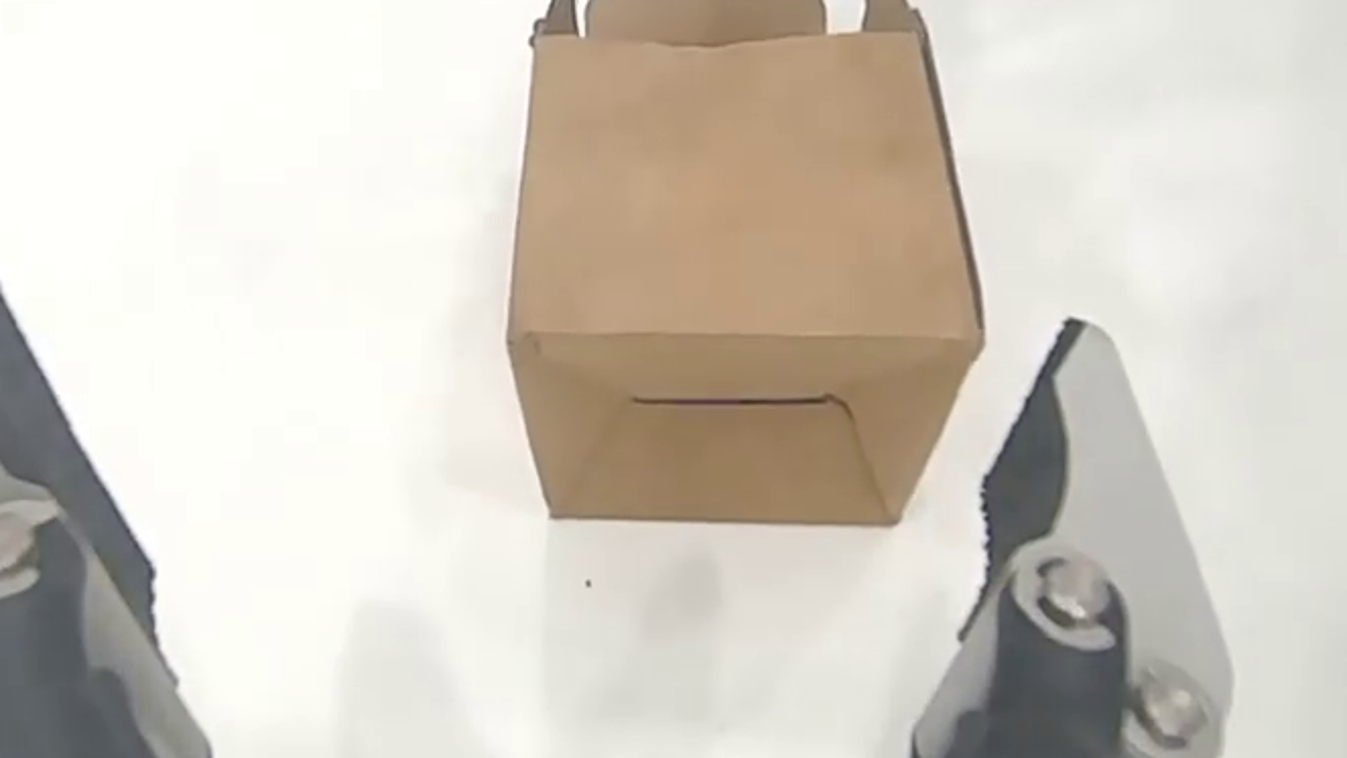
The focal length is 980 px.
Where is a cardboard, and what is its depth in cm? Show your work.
Location: (740, 261)
Edges: (515, 243), (970, 243)
Size in pixels = 970 - 515 = 455 px
True size ≈ 7.9 cm
Depth = focal length * true size / size in pixels = 980 * 7.9 / 455 = 17.0 cm
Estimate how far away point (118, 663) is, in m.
0.076
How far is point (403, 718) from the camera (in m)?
0.202
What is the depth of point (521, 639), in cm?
21.1
